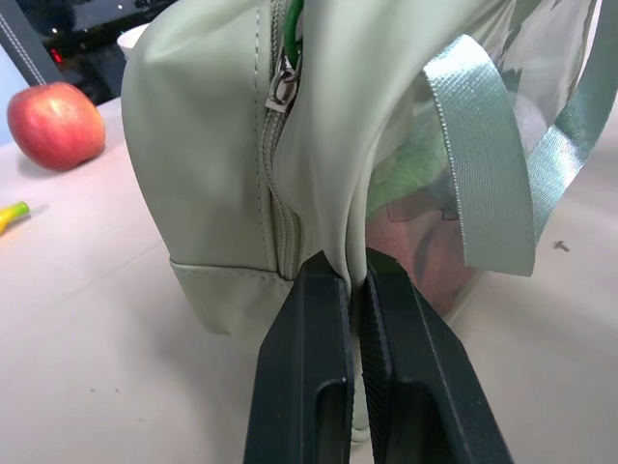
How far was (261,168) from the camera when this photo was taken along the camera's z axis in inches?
4.31

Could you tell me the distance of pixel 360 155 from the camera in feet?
0.240

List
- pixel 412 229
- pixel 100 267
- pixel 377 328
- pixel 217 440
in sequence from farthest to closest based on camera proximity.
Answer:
1. pixel 100 267
2. pixel 217 440
3. pixel 412 229
4. pixel 377 328

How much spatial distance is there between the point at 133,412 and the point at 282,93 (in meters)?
0.173

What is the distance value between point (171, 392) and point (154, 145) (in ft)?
0.434

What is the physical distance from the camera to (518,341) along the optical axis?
0.585ft

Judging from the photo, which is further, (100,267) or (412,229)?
(100,267)

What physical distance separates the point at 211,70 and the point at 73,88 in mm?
391

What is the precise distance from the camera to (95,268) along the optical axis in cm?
27.6

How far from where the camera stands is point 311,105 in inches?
3.02

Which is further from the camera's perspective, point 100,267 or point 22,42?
point 22,42

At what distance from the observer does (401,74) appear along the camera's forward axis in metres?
0.073

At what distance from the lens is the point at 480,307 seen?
0.195 meters

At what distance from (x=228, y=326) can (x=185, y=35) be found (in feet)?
0.361

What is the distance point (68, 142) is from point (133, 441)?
0.324 metres

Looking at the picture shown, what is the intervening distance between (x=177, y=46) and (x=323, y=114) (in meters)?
0.055

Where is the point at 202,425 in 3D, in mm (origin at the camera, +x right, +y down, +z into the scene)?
(-49, 88, 175)

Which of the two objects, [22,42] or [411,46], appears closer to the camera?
[411,46]

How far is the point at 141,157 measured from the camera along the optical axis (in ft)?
0.390

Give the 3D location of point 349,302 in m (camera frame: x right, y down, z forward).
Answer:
(0.008, 0.014, 0.081)

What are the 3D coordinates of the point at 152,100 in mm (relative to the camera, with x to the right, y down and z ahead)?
(-45, -39, 109)

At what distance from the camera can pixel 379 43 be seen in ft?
0.238

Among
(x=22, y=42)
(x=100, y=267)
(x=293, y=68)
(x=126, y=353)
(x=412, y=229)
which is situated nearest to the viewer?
(x=293, y=68)
